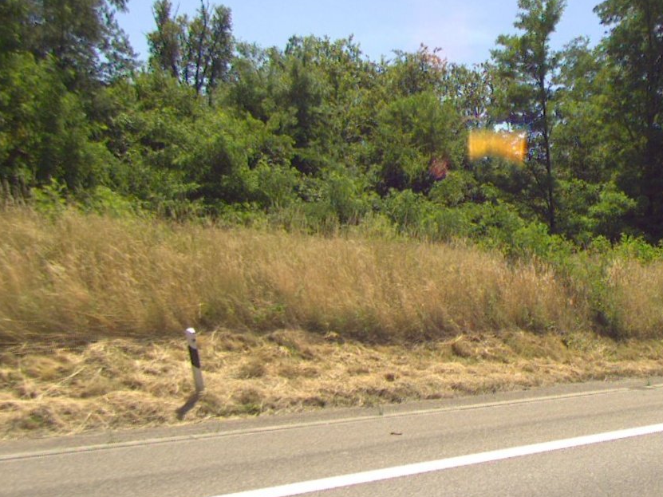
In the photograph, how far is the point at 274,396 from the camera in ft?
35.3

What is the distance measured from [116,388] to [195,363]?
1.48m

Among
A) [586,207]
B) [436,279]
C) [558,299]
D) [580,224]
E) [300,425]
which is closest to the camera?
[300,425]

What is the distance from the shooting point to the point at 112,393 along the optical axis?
32.8 feet

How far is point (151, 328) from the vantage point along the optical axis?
11853 mm

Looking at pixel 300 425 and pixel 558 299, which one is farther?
pixel 558 299

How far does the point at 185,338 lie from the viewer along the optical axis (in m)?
12.0

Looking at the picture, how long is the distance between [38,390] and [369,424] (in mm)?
3983

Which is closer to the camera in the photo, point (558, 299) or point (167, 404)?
point (167, 404)

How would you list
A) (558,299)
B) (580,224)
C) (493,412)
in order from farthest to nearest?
(580,224), (558,299), (493,412)

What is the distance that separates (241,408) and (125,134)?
24334 millimetres

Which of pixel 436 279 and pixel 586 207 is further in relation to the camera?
pixel 586 207

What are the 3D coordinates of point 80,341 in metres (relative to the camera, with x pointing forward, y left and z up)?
(11.15, 3.33, -1.22)

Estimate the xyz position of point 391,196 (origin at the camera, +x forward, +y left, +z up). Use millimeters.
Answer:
(31514, -2411, 1963)

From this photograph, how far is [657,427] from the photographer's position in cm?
875

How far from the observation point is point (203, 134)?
2685 centimetres

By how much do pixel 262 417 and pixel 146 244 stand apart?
4.10 m

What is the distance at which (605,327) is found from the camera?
695 inches

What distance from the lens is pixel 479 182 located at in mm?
39919

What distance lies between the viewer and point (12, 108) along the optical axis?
79.8 feet

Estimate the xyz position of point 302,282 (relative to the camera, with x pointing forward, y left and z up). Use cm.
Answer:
(1396, 47, -57)

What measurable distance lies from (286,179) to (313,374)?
16.2m

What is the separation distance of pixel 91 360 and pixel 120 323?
95 centimetres
